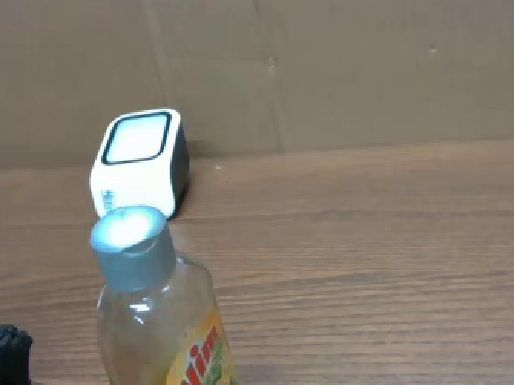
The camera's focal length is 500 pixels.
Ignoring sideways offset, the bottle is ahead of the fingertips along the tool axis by 8.6 centimeters.
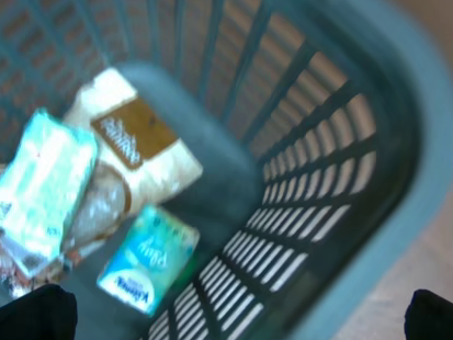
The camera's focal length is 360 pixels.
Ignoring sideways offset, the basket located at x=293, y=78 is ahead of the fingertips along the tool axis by 17.8 centimeters.
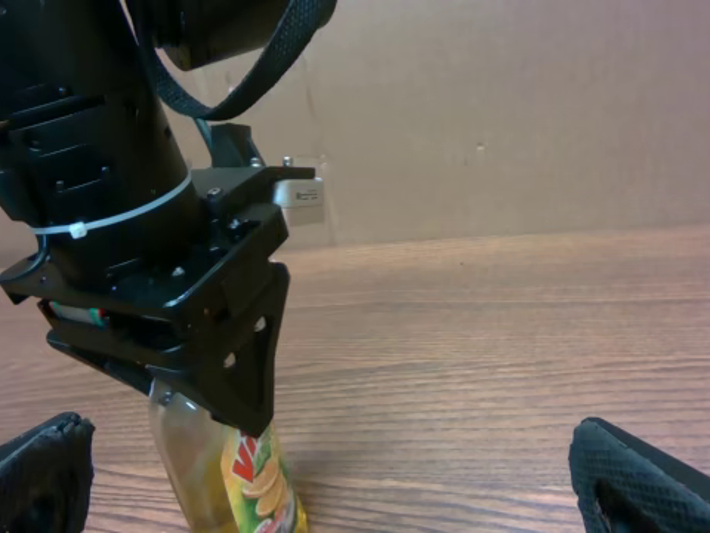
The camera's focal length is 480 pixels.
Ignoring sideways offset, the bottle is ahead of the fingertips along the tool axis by 8.3 centimeters.
